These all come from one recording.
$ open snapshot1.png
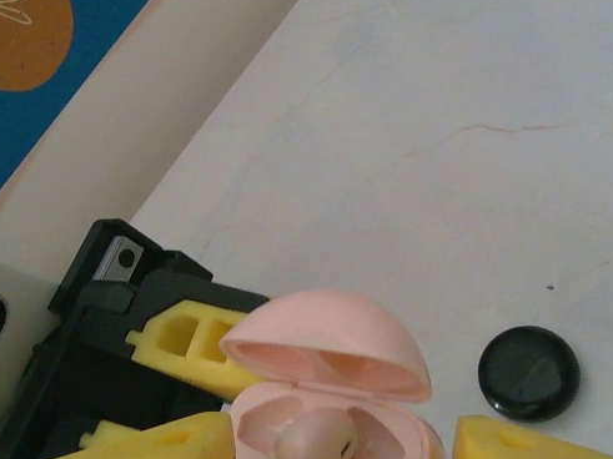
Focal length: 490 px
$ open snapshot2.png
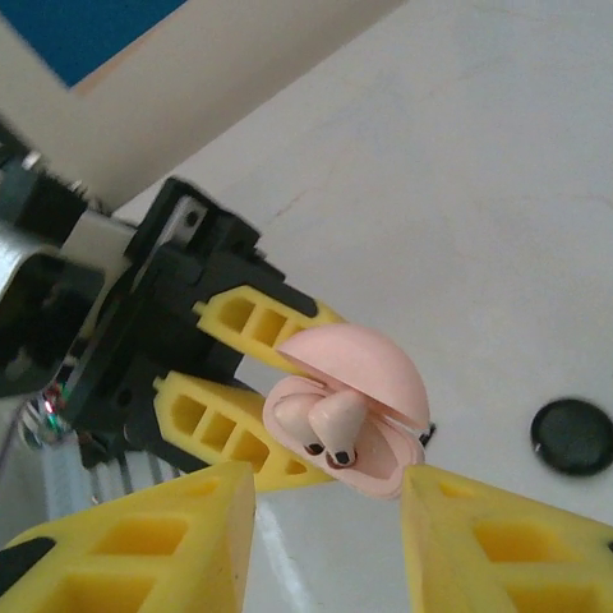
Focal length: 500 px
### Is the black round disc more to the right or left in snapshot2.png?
right

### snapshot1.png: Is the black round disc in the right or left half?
right

